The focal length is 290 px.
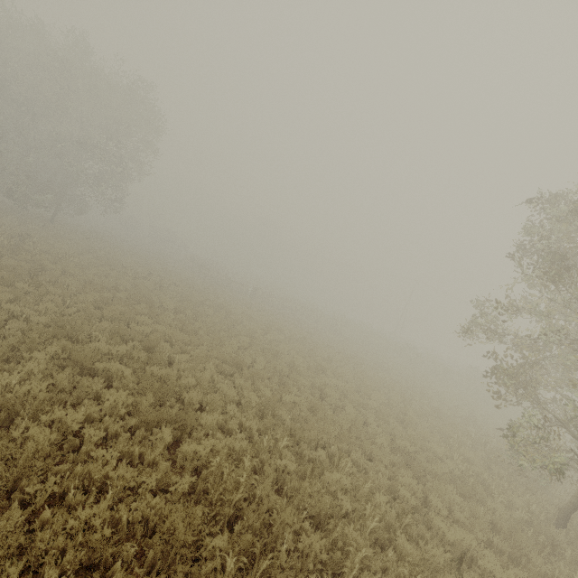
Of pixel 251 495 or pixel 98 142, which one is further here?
pixel 98 142

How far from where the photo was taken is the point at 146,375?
8.38 meters

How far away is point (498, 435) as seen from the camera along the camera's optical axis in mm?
16328

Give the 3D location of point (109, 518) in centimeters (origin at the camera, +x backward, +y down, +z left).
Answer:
(-445, 354, 276)

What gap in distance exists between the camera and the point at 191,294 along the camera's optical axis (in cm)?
2192

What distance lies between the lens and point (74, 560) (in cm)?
373

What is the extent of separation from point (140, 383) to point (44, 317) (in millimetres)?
4724

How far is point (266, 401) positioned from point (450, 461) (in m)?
7.32

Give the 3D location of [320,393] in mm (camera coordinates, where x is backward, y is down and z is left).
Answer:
(-13156, 4749, -1418)

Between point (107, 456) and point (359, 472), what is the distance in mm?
6711

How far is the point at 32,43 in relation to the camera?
2534 cm

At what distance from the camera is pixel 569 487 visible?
41.3 feet

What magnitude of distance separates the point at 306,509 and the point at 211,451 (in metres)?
2.43

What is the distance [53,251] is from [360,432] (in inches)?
819

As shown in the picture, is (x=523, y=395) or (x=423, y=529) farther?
(x=523, y=395)

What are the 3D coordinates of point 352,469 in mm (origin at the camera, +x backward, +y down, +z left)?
(-7789, 4856, -1716)

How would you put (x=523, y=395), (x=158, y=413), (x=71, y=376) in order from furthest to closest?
(x=523, y=395) → (x=71, y=376) → (x=158, y=413)

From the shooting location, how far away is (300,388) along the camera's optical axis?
1260cm

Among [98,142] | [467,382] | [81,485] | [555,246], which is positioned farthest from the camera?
[467,382]

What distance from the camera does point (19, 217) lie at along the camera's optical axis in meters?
26.2

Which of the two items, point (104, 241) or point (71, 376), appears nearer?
point (71, 376)

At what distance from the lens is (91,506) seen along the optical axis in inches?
186

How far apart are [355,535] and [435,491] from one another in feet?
13.9
